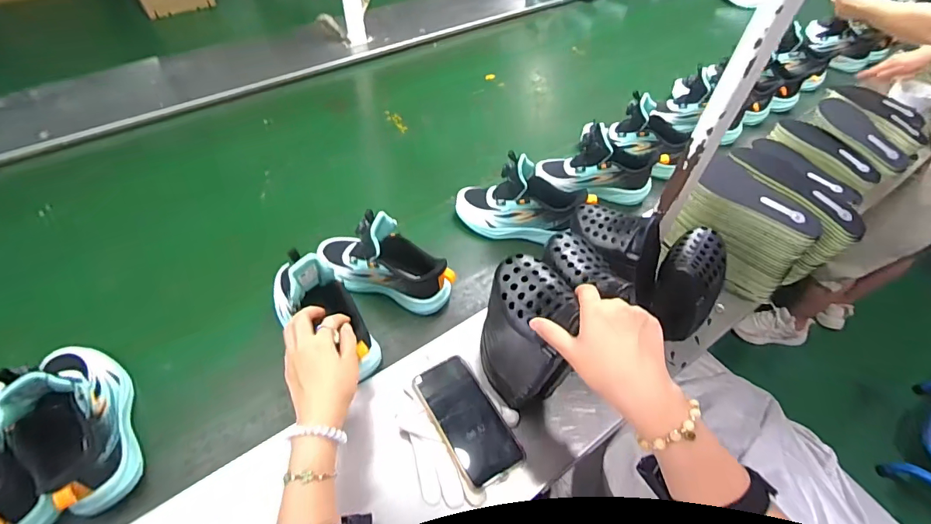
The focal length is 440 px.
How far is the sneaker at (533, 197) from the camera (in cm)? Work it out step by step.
Edge pixels: (455, 208), (595, 197)
True size parallel to the image plane ≈ 23.9 cm
Size in the image = √((595 − 455)² + (208 − 197)²) = 140 px
Depth = focal length × true size / size in the image = 440 × 23.9 / 140 = 75.1 cm
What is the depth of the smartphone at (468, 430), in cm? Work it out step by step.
Edge pixels: (435, 365), (501, 474)
True size parallel to the image plane ≈ 16.0 cm
Size in the image = √((501 − 435)² + (474 − 365)²) = 127 px
Depth = focal length × true size / size in the image = 440 × 16.0 / 127 = 55.4 cm
